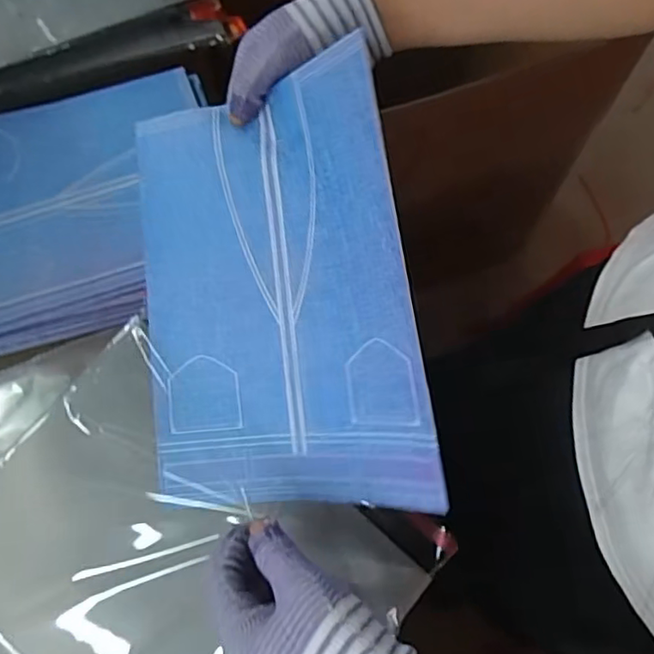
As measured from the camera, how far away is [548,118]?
0.947 metres

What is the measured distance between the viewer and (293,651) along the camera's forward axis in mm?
301

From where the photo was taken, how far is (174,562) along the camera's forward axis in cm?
38.0

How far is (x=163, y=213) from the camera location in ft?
1.434

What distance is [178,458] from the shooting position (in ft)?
1.399

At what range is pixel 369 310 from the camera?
37.2 cm

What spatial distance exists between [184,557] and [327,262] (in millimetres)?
207

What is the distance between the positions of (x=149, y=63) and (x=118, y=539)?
1.694 ft

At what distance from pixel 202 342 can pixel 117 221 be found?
8.32 inches

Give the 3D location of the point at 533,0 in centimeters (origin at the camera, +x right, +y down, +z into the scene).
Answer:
(12.9, -20.4, 37.2)

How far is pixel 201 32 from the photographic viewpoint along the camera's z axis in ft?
2.182

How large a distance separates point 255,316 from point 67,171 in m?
0.303

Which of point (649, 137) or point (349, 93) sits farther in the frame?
point (649, 137)

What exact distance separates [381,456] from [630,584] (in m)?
0.169

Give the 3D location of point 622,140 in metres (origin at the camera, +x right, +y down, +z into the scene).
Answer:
(0.817, -0.516, 1.646)

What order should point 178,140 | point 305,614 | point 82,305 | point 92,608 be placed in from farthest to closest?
point 82,305 → point 178,140 → point 92,608 → point 305,614

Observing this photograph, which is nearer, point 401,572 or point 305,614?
point 305,614

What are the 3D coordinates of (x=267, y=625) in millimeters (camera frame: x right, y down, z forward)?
(-31, 154, 312)

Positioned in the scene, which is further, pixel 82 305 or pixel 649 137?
pixel 649 137

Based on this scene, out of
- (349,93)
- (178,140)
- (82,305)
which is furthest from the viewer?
(82,305)

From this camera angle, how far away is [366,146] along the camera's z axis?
0.344m

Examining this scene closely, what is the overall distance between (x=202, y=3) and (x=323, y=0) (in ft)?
1.158

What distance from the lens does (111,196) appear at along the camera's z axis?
0.583 meters
